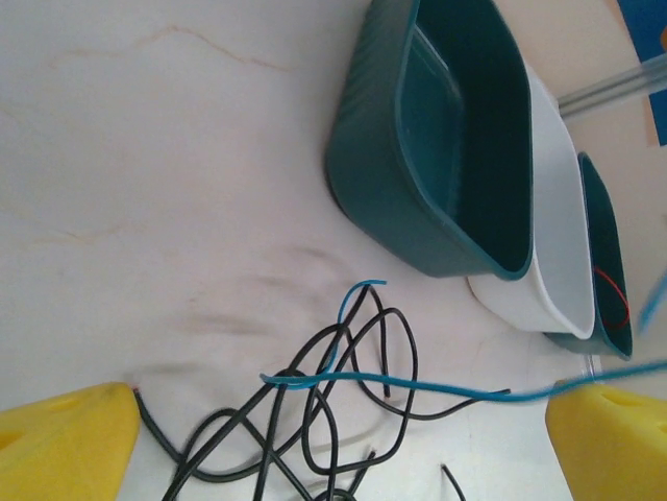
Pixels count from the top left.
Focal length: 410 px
* **camera depth of the point at x=464, y=56 (mm):** 375
* **more distant of the point at x=499, y=146 / the point at x=223, y=26:** point at x=499, y=146
* **point-to-point distance the point at x=421, y=212–the point at x=464, y=56 (mm):** 241
* **the point at x=461, y=477 to the point at x=499, y=146 dist (mm):** 264
* **distance between the point at x=176, y=372 and the point at x=330, y=263 (mm):** 105
* **camera-to-point at x=176, y=372 distance (mm):** 164
* **camera-to-point at x=421, y=212 distance (mm):** 211
* **the point at x=461, y=477/the point at x=330, y=263 closer to camera:** point at x=330, y=263
